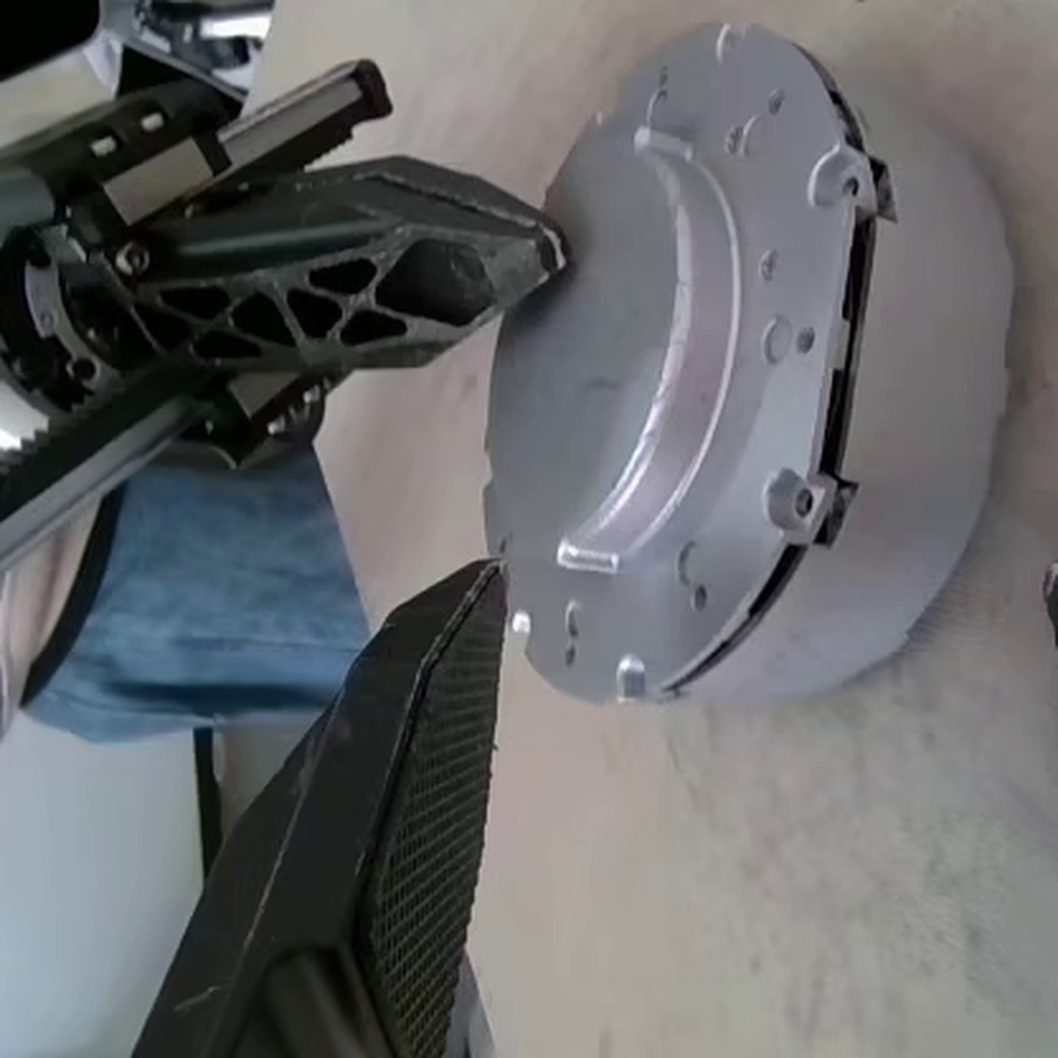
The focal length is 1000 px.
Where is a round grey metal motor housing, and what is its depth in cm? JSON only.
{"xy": [744, 409], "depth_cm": 11.0}
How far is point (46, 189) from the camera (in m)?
0.14
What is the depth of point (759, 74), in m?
0.12
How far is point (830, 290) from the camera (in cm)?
10.1
